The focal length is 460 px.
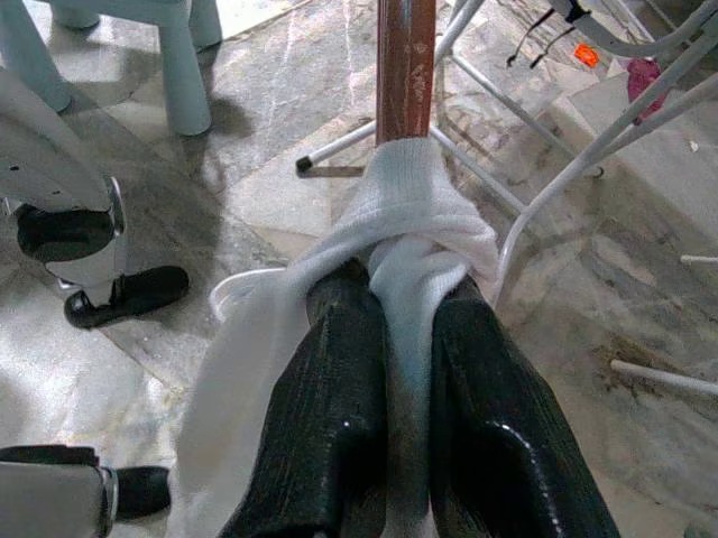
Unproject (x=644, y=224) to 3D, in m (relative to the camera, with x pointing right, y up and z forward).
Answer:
(0.710, 0.100, 1.130)

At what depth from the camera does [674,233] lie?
1.144 meters

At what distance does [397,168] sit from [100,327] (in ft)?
2.598

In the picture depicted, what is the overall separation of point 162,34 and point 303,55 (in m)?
0.385

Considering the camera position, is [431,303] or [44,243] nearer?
[431,303]

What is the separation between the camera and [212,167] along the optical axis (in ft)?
2.971

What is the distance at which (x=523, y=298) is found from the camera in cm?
96.2

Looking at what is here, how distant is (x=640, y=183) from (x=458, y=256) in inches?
52.29

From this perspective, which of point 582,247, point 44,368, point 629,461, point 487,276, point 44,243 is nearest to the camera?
point 487,276

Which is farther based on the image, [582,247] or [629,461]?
[582,247]

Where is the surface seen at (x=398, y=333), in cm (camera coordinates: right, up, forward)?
(0.6, -1.1, 7.2)

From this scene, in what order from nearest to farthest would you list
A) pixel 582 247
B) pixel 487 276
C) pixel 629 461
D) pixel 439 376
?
pixel 439 376
pixel 487 276
pixel 629 461
pixel 582 247

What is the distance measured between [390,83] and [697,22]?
2.668 feet

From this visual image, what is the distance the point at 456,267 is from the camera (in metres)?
0.079

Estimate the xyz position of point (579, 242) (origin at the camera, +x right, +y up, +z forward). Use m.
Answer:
(0.511, 0.051, 1.055)

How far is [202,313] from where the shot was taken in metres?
0.796

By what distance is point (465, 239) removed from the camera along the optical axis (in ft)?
0.263

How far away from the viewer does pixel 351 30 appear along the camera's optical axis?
3.666 feet

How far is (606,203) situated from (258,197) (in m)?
0.837

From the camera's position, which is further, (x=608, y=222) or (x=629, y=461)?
(x=608, y=222)

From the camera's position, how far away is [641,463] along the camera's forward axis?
0.893m

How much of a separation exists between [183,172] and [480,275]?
0.898 meters

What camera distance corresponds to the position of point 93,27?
0.954 meters
